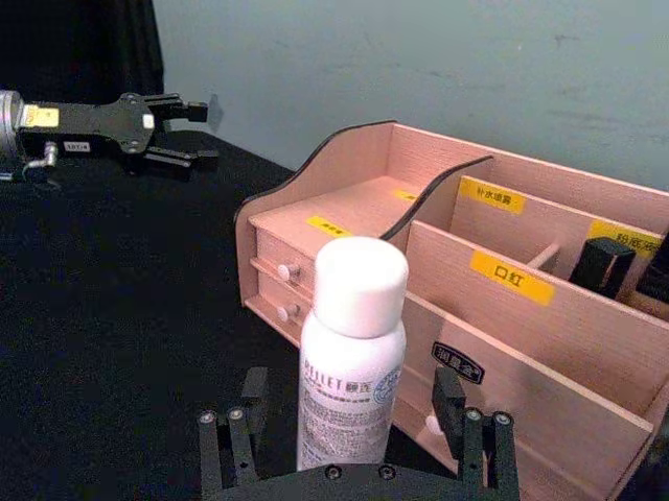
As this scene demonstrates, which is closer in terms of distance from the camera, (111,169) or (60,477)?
(60,477)

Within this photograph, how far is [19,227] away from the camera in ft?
1.513

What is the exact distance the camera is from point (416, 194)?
0.389 m

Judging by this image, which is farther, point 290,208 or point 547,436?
point 290,208

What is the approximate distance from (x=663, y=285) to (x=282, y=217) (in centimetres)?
24.2

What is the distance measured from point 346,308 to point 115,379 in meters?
0.216

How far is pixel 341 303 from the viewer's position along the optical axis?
0.147m

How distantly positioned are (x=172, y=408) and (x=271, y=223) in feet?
0.471

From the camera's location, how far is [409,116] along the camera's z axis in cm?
48.9

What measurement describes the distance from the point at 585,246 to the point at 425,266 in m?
0.096

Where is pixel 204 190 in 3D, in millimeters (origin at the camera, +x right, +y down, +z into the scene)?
(-180, -85, 581)

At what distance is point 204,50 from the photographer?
770mm

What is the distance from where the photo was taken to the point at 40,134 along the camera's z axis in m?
0.315

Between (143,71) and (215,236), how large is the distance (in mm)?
622

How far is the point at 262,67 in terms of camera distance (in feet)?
2.163

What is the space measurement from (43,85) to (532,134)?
867 millimetres

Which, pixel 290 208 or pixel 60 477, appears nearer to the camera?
pixel 60 477

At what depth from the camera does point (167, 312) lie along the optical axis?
1.135 ft

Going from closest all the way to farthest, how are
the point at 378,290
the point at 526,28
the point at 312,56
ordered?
the point at 378,290 → the point at 526,28 → the point at 312,56

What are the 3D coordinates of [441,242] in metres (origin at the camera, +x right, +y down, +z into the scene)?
(0.072, -0.005, 0.270)

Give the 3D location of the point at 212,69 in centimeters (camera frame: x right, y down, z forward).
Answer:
(-22.3, -34.0, 76.7)

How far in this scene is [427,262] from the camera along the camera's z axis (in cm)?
28.3

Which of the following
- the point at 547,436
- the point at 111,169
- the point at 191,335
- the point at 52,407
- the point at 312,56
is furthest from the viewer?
the point at 111,169
